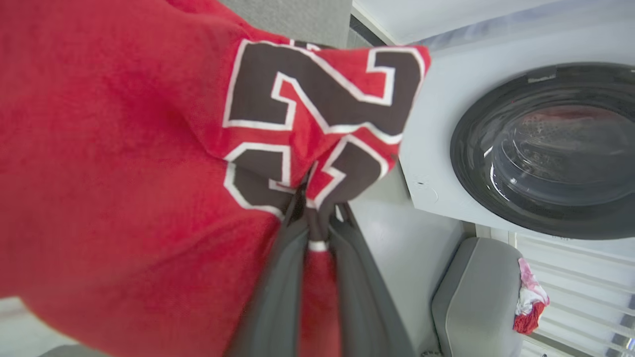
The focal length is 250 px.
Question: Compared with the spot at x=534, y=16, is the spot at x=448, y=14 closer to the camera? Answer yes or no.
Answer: no

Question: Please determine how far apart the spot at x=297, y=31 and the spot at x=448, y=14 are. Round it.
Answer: I'd say 59 centimeters.

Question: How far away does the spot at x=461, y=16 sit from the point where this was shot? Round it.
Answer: 57 centimeters or so.

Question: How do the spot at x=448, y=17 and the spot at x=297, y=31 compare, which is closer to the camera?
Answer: The spot at x=297, y=31, by the look of it.

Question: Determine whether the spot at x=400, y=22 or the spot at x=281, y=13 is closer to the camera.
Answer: The spot at x=281, y=13 is closer.

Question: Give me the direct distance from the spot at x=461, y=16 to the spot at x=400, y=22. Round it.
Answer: Approximately 15 centimeters.

